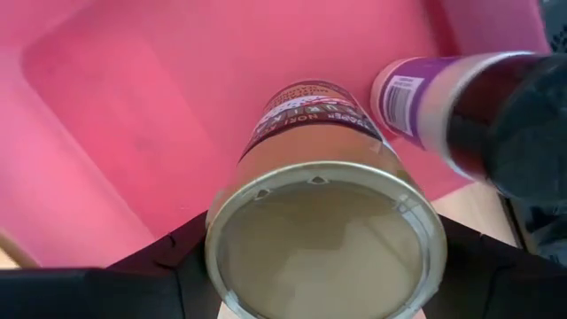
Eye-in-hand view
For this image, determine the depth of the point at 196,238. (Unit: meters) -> Around 0.072 m
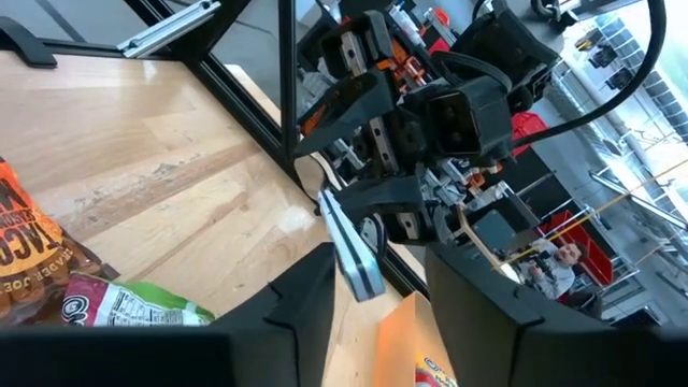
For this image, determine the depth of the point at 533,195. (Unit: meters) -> Around 4.449 m
